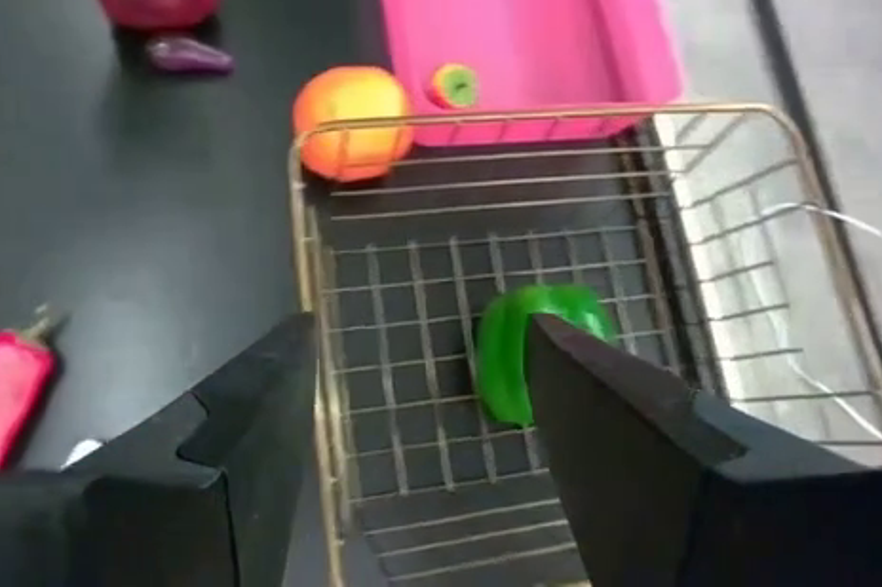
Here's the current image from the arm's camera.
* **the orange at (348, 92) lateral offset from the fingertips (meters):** left 0.028
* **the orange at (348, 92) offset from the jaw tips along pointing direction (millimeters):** 277
